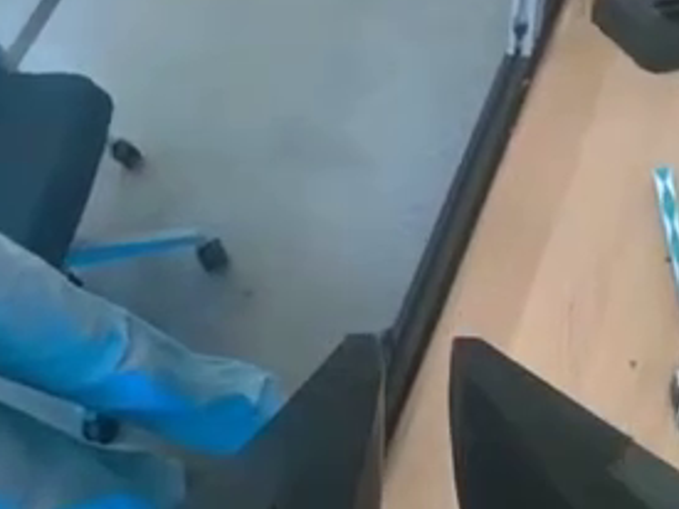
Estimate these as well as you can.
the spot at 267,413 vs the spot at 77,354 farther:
the spot at 267,413
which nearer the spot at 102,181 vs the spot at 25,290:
the spot at 25,290
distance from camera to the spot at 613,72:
56.0 centimeters
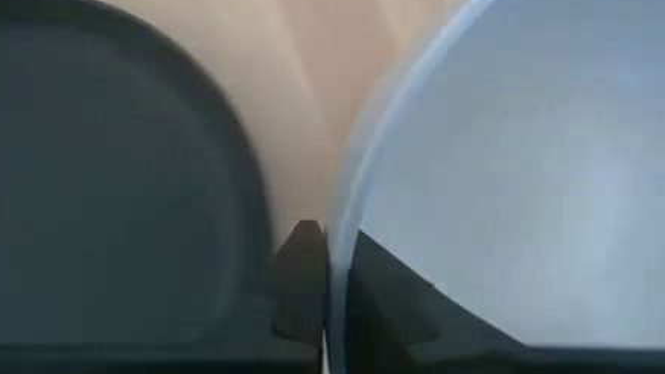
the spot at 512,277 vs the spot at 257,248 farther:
the spot at 257,248
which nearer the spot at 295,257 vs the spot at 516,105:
the spot at 295,257
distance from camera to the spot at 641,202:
14.2 centimeters
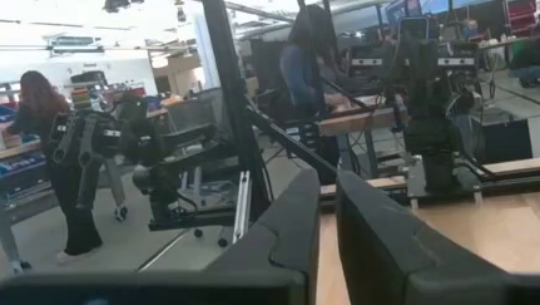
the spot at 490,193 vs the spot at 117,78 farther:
the spot at 117,78
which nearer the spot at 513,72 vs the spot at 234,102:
the spot at 234,102
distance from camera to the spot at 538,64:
501.3 centimeters
